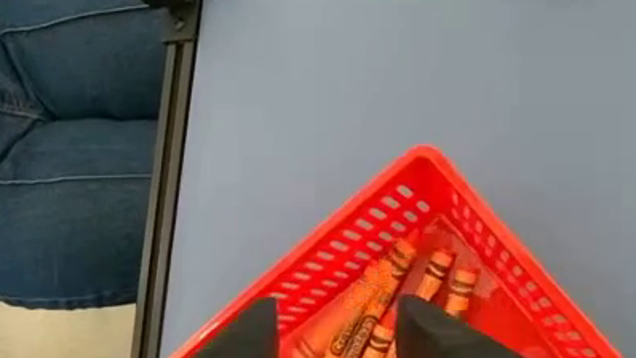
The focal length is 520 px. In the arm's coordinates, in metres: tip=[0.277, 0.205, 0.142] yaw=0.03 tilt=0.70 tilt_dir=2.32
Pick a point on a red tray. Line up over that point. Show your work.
Red tray: at (497, 320)
Going straight down, the gripper lands at: (465, 318)
Gap right in the image ~ 0.014 m
Gap up in the image ~ 0.000 m
Image right, in the arm's axes = (cos(yaw), sin(yaw)) = (cos(0.03), sin(0.03)) = (1.000, 0.030)
Image up, in the arm's axes = (-sin(yaw), cos(yaw)) = (-0.030, 1.000)
Move = gap right * image right + gap up * image up = 0.014 * (1.000, 0.030) + 0.000 * (-0.030, 1.000) = (0.014, 0.000) m
New position = tip + move = (0.277, 0.205) + (0.014, 0.000) = (0.291, 0.205) m
Distance to move = sqrt(0.014**2 + 0.000**2) = 0.014 m
Already lined up (within 0.02 m)? 0.014 < 0.02, so yes
